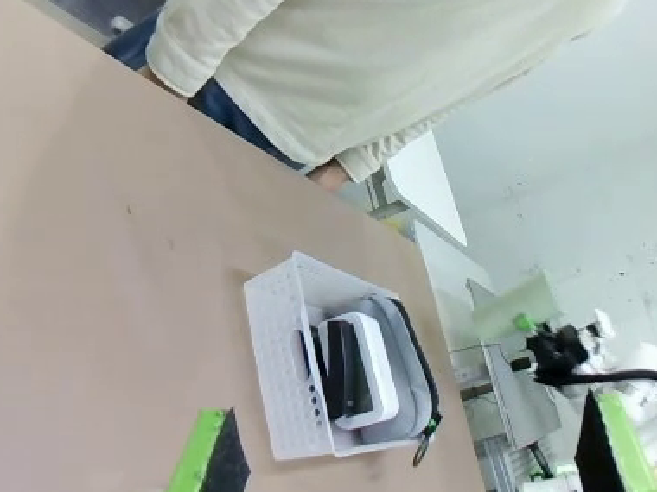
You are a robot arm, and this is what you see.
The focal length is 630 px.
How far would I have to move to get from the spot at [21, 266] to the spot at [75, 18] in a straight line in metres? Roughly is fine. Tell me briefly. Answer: Straight line: 1.8 metres.
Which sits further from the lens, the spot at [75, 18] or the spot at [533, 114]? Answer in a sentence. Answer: The spot at [533, 114] is further.
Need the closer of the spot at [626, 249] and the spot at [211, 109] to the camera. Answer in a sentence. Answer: That would be the spot at [211, 109].
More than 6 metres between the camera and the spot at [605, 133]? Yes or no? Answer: No.
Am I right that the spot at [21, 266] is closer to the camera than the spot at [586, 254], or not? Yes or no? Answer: Yes.
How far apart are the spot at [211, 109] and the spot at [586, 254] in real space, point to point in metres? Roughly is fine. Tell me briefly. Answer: Straight line: 3.4 metres.
